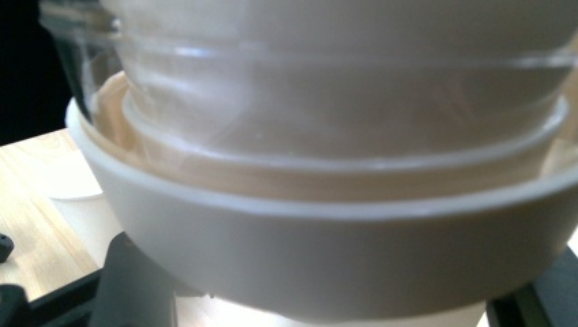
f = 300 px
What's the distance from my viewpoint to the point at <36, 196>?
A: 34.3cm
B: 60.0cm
A
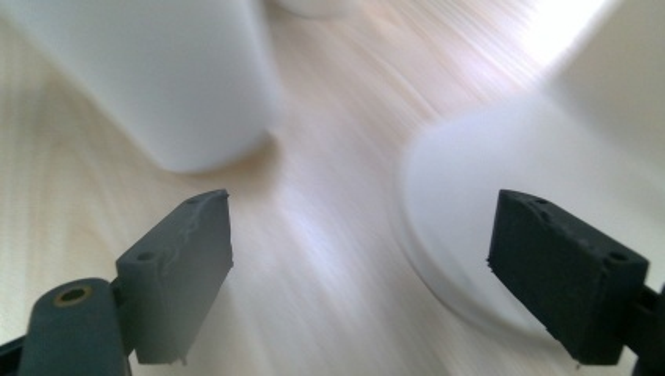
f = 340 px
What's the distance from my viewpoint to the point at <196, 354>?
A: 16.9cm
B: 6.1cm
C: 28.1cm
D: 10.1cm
D
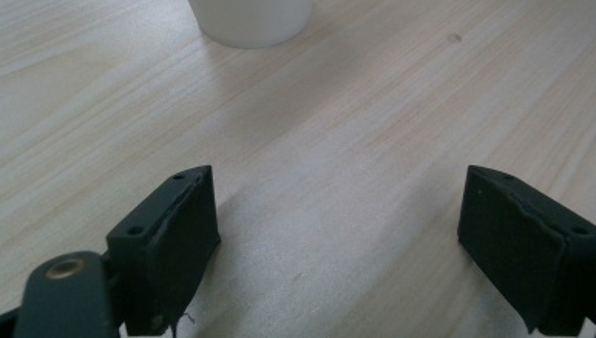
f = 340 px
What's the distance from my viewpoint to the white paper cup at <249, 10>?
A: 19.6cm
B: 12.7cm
B
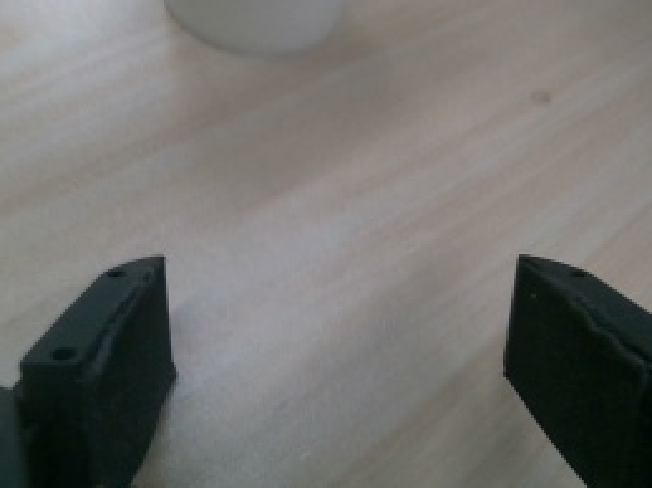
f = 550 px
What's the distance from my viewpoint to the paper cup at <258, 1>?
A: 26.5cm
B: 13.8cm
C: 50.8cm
B
